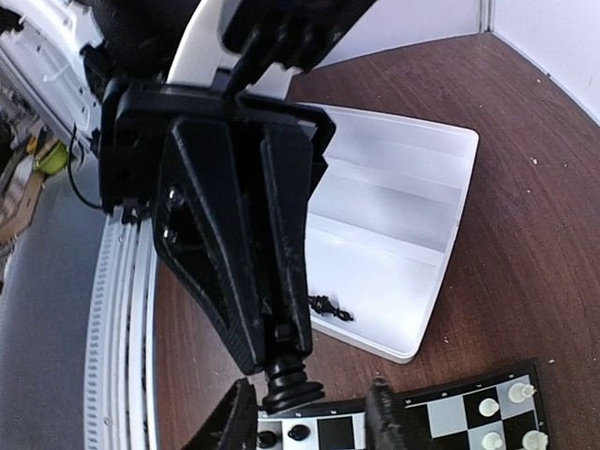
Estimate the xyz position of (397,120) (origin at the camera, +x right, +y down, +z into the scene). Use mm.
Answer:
(118, -130, 379)

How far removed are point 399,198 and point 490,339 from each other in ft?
0.615

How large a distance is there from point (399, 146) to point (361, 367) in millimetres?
278

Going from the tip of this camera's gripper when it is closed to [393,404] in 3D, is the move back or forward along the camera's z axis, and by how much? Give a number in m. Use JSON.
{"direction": "back", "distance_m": 0.020}

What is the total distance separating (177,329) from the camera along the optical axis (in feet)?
1.123

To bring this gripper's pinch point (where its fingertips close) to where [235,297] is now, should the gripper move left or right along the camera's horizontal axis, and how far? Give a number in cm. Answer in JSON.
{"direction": "left", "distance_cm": 2.0}

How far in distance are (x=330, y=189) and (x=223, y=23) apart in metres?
0.318

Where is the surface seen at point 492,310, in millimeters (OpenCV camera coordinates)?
(183, 86, 265)

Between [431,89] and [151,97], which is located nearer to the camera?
[151,97]

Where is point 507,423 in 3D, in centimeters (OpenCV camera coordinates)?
(17.1, 16.9, 19.3)

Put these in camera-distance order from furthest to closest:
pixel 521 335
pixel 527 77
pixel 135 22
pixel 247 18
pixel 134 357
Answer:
pixel 527 77
pixel 134 357
pixel 521 335
pixel 135 22
pixel 247 18

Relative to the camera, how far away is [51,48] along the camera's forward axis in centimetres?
26.1

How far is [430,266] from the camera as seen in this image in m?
0.305

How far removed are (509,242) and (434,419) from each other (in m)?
0.200

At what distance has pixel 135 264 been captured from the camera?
0.420 m

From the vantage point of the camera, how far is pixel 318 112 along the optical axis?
0.461ft

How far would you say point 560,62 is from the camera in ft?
1.289

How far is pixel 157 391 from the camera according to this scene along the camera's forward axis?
0.998ft

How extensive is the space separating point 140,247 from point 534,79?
71.2 centimetres

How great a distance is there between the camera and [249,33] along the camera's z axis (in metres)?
0.081

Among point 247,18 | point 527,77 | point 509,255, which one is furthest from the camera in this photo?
point 527,77

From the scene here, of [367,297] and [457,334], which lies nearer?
[457,334]

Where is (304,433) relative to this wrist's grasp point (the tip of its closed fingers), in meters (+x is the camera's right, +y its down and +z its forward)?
(-0.002, 0.128, 0.143)

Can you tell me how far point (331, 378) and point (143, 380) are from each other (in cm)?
22.6

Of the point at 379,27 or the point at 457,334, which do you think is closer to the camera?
the point at 457,334

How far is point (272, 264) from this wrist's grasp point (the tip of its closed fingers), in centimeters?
4.4

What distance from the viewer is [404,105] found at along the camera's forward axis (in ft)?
1.480
